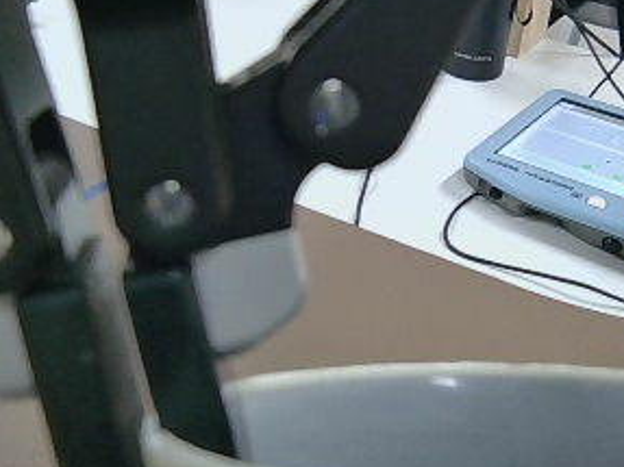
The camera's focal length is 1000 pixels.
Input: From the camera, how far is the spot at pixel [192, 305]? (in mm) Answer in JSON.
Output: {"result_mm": 106}
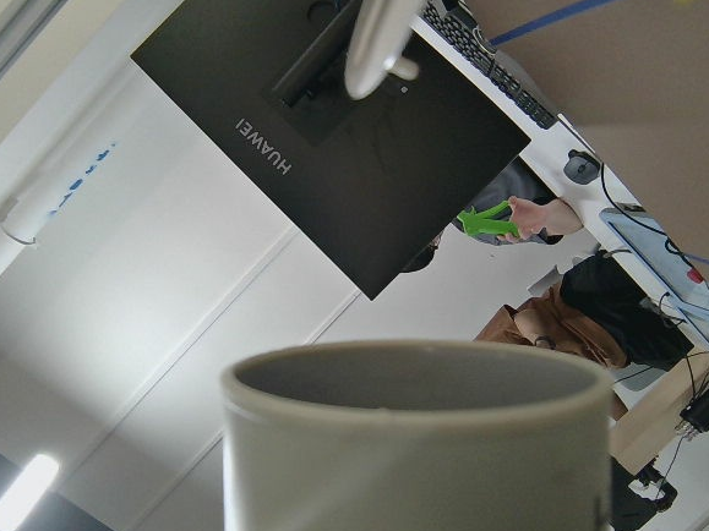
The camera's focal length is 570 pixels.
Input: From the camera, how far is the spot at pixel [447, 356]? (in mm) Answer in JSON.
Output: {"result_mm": 160}
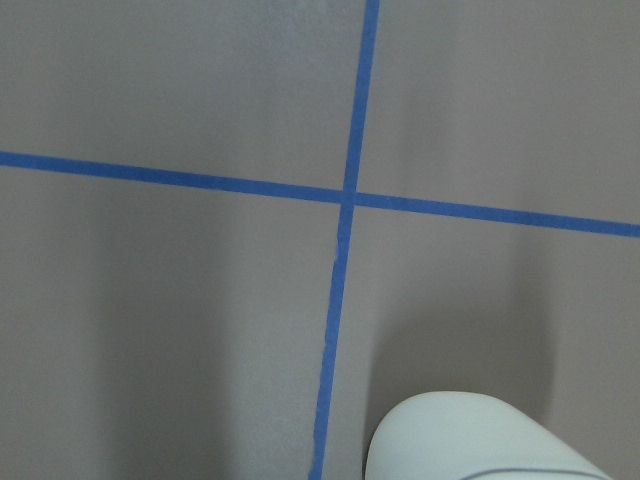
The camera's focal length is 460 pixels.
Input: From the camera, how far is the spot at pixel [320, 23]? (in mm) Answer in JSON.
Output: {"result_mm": 332}
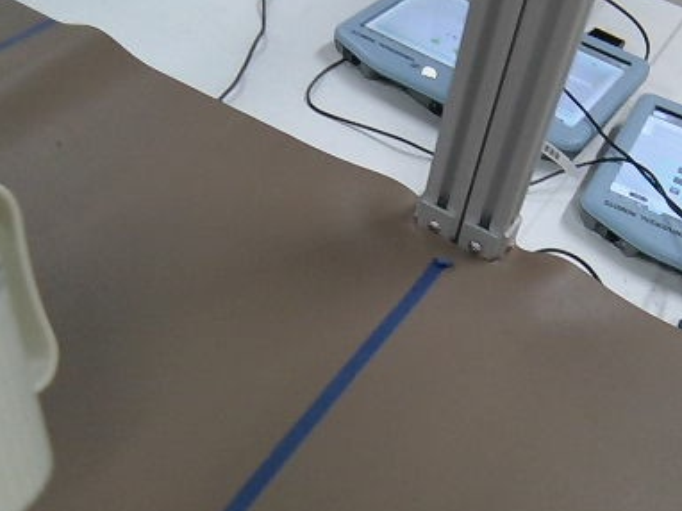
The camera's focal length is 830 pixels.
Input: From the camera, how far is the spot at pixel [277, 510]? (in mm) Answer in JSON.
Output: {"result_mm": 419}
